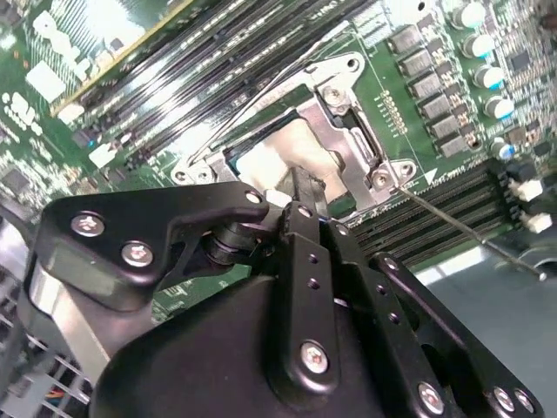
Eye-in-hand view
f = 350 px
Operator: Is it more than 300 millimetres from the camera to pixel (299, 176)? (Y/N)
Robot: N
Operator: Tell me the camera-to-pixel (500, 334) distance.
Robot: 152 millimetres
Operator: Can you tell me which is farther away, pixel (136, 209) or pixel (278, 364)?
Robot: pixel (136, 209)
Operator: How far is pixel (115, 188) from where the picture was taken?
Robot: 177 millimetres
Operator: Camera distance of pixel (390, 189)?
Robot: 170 millimetres
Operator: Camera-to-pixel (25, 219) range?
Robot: 185 millimetres
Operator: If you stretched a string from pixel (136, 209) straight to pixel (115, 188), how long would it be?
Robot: 107 millimetres
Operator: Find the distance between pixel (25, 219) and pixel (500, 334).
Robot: 243 millimetres
